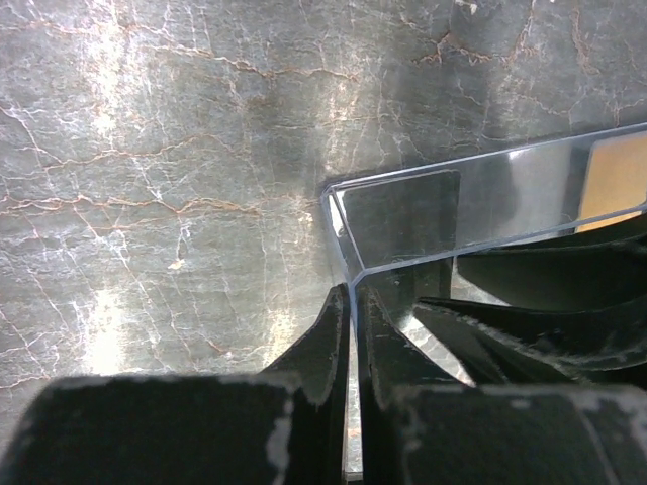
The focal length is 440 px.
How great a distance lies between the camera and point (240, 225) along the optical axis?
0.605ft

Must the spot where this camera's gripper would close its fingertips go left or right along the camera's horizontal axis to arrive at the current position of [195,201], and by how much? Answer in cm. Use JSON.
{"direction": "left", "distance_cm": 6.1}

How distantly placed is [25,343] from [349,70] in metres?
0.18

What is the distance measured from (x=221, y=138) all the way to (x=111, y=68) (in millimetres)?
40

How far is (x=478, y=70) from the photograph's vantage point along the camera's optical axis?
0.16m

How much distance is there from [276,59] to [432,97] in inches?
2.38

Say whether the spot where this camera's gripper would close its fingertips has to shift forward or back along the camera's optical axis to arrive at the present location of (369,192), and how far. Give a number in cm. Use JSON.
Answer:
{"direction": "forward", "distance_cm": 3.7}

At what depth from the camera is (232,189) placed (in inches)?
6.87

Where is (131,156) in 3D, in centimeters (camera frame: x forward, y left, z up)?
(16.2, 6.8, 3.1)

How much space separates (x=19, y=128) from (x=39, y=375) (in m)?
0.12

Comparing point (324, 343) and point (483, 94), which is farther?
point (483, 94)

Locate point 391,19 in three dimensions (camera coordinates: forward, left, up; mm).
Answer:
(150, -24, 77)

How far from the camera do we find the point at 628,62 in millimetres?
172

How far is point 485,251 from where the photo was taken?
0.18m

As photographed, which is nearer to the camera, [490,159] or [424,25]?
[424,25]

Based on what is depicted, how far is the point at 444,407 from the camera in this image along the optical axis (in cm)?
3.1

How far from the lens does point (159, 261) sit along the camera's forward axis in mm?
187

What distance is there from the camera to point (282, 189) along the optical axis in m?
0.18

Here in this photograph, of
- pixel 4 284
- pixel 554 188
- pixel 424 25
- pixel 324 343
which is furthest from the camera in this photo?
pixel 554 188

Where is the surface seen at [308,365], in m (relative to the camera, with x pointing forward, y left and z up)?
(0.084, 0.003, -0.023)

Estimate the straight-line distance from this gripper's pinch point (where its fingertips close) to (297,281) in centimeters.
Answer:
6.0

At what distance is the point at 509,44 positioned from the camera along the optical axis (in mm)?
160

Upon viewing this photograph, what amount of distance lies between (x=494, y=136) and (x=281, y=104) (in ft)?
0.30

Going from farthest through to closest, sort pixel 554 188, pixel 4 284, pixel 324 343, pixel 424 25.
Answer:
1. pixel 554 188
2. pixel 4 284
3. pixel 424 25
4. pixel 324 343

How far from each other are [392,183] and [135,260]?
110mm

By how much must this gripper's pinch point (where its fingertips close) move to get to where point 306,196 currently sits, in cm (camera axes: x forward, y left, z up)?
(3.3, 1.8, 3.8)
